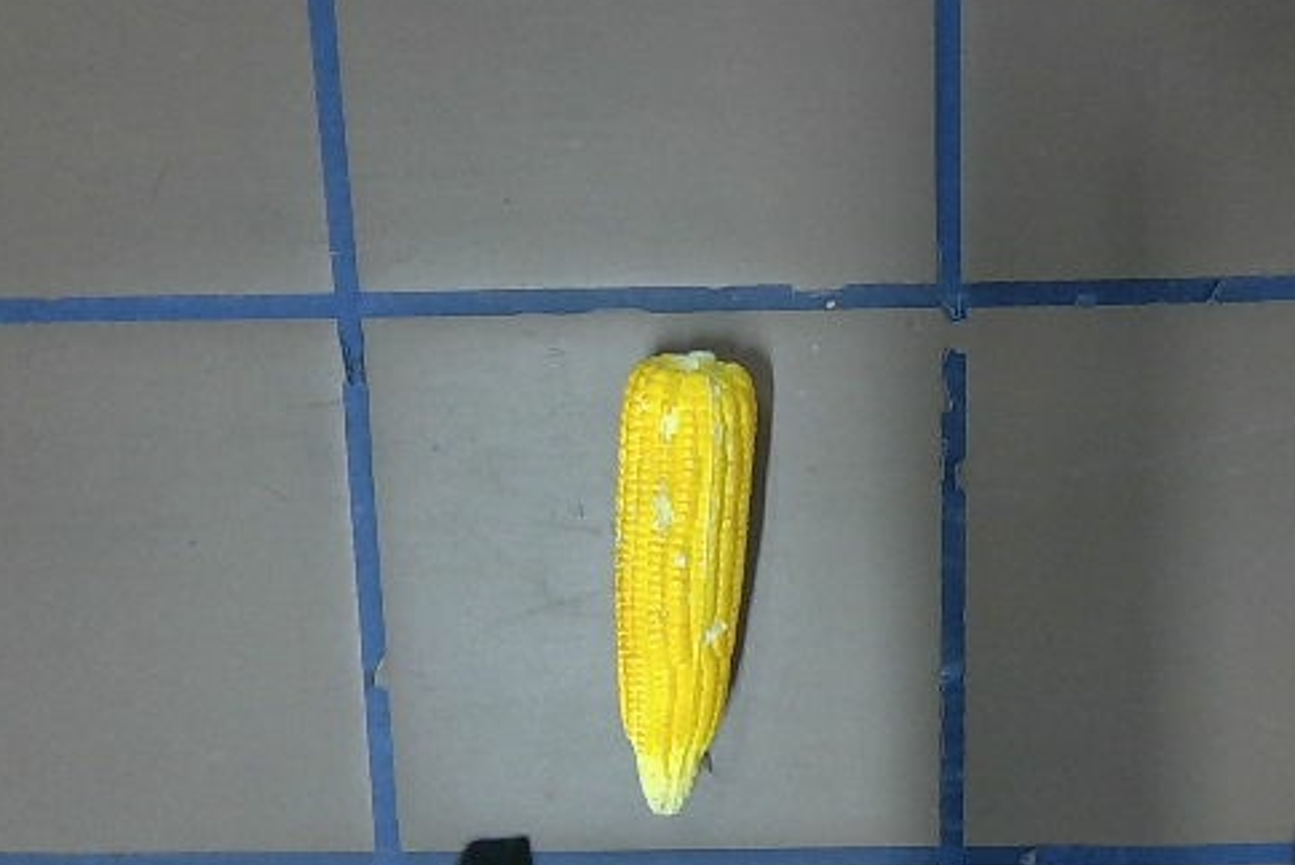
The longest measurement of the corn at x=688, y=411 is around 188 mm.
